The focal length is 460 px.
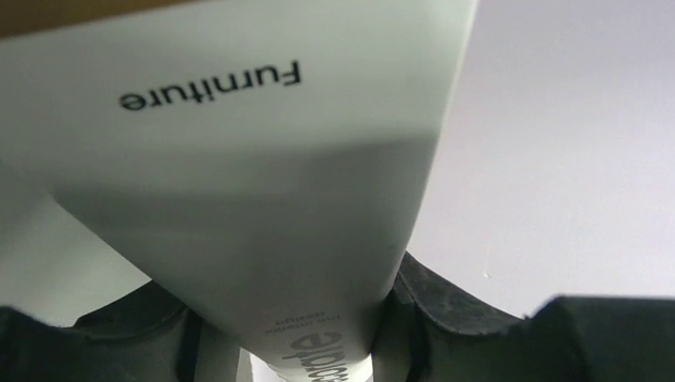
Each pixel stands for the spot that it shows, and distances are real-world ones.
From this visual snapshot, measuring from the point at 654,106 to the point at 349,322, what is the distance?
0.818 feet

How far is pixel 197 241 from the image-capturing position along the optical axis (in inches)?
2.69

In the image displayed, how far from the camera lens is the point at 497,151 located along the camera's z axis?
0.30 meters

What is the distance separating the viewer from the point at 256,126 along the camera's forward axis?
0.169 ft

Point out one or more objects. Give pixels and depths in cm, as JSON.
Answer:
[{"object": "white-and-brown book", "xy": [212, 165], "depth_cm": 5.5}]

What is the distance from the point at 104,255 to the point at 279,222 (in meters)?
0.12

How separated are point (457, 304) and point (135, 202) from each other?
0.06 m

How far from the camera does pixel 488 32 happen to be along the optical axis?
0.884 feet

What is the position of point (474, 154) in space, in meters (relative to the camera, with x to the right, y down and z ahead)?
(0.088, -0.024, 0.305)

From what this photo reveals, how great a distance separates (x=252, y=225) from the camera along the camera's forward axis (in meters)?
0.07

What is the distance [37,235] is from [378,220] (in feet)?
0.39

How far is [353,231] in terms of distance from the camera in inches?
2.88

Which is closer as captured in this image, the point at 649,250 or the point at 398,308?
the point at 398,308

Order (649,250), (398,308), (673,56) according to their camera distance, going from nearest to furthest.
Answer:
(398,308), (673,56), (649,250)

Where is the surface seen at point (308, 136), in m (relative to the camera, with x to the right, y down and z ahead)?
(-0.003, -0.006, 0.054)

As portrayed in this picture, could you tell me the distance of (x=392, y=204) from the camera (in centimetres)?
6.9

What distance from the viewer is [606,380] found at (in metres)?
0.03

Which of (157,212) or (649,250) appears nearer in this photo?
(157,212)
